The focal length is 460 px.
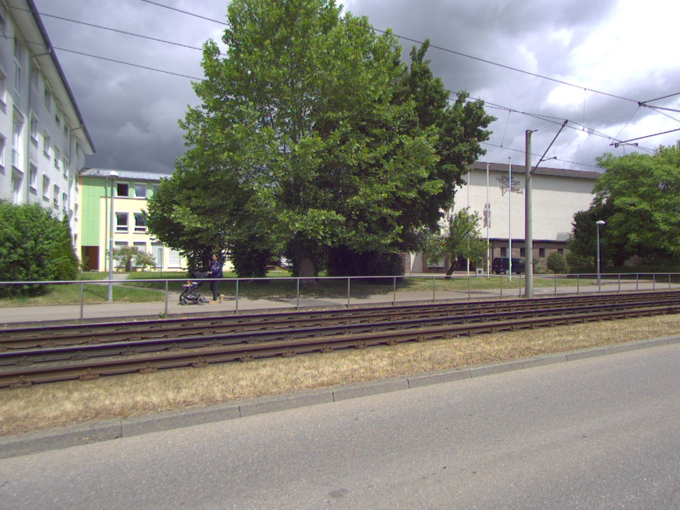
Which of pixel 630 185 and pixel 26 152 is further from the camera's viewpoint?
pixel 630 185

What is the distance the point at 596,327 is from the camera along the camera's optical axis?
32.4 ft

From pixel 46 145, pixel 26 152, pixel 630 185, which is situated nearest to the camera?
pixel 26 152

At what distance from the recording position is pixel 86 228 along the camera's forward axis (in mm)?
42665

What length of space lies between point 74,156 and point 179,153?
29238 mm

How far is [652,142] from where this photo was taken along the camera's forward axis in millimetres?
46015

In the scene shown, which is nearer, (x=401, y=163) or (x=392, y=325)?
(x=392, y=325)

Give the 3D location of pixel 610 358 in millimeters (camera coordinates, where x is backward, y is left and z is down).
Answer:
(-6859, -3923, 1443)

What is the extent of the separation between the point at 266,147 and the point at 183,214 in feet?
16.5

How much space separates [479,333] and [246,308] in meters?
6.90

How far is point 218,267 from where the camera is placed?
1522 centimetres

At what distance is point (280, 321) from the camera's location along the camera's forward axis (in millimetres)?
11179

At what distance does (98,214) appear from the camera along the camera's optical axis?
4303cm

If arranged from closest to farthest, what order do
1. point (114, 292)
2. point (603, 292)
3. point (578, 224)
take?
1. point (114, 292)
2. point (603, 292)
3. point (578, 224)

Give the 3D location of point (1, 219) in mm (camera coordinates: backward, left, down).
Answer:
(-13560, 10230, -1024)

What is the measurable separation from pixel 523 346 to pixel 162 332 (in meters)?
7.01

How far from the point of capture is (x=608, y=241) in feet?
136

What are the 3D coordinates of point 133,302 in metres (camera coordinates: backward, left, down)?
(-14.01, 6.37, 1.41)

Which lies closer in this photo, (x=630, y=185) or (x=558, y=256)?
(x=630, y=185)

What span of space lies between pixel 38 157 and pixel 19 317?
66.5 ft

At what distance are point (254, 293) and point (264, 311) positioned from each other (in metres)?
4.91

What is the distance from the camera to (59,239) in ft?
59.0

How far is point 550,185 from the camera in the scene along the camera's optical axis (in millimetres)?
70600
